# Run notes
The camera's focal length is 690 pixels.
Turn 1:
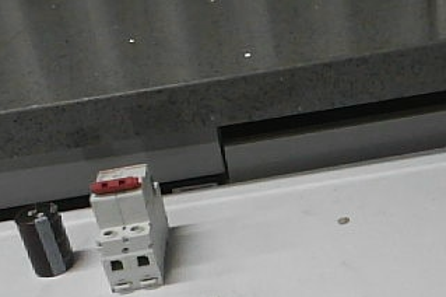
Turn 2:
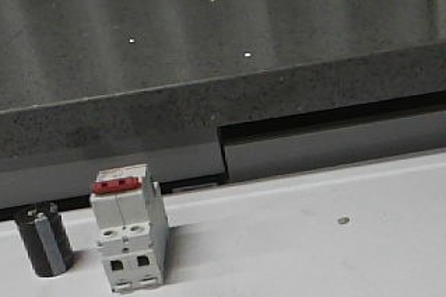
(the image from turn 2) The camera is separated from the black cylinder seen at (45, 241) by 48.2 cm.
